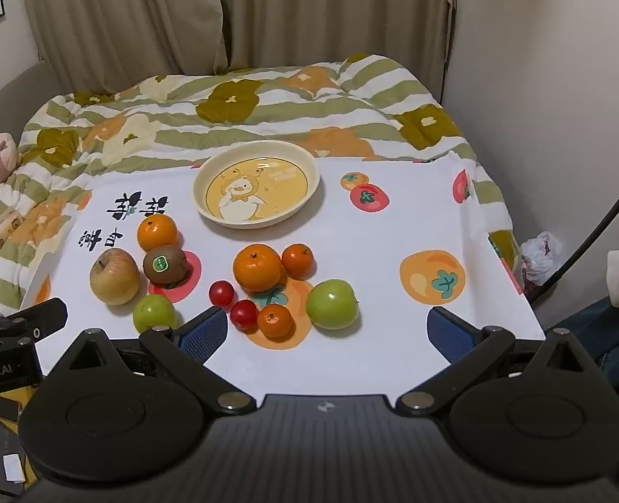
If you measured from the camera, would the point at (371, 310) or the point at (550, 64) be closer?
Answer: the point at (371, 310)
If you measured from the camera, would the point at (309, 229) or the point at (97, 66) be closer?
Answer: the point at (309, 229)
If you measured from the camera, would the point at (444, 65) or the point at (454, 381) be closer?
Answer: the point at (454, 381)
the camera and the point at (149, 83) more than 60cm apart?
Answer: yes
